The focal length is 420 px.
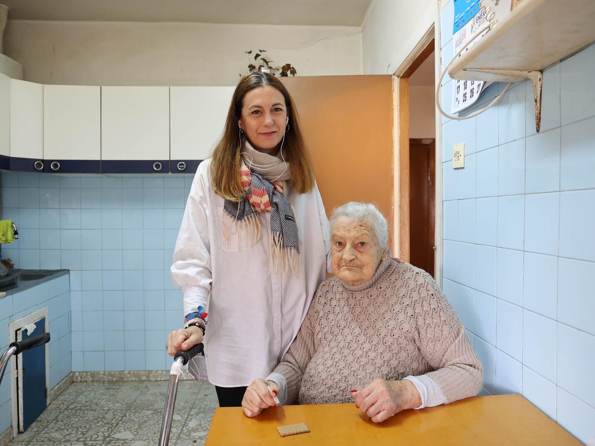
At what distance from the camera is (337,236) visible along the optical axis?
1.40 meters

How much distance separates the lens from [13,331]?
2478 millimetres

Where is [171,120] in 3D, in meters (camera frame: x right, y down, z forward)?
(-0.88, -0.72, 2.93)

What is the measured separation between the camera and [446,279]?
1.77 meters

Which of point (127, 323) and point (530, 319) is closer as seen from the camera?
point (530, 319)

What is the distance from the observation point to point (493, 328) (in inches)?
55.0

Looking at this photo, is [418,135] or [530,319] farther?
[418,135]

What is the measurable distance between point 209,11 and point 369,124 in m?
1.65

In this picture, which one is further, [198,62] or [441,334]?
[198,62]

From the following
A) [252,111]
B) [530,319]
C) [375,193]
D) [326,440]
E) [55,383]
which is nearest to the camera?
[326,440]

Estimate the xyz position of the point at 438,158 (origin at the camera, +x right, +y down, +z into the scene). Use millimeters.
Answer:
(601, -274, 1783)

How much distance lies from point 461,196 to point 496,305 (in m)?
0.43

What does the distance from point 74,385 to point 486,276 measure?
3155mm

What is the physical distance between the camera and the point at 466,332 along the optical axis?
1578mm

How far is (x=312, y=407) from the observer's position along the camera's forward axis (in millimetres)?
1167

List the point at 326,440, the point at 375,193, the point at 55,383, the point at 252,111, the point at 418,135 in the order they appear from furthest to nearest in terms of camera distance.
the point at 418,135, the point at 55,383, the point at 375,193, the point at 252,111, the point at 326,440

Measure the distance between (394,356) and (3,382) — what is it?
227cm

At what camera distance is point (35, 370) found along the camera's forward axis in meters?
2.71

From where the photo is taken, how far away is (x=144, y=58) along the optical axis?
3.35 meters

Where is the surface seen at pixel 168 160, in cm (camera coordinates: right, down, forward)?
(-91, -44, 295)

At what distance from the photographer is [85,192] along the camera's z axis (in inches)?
131

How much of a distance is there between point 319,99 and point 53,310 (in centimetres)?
239

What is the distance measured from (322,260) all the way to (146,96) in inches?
79.8
